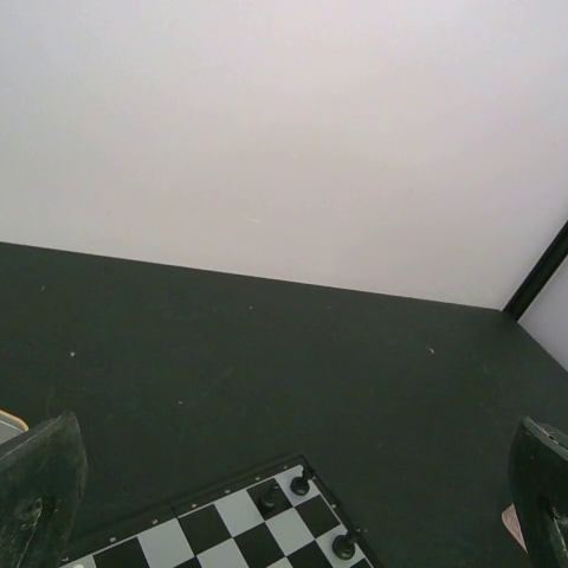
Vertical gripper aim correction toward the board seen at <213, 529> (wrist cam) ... down
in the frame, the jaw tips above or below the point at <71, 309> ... below
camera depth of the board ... 35.8 centimeters
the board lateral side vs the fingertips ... left
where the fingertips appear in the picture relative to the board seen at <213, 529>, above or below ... above
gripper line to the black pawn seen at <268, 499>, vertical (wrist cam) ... 26.0 centimeters down
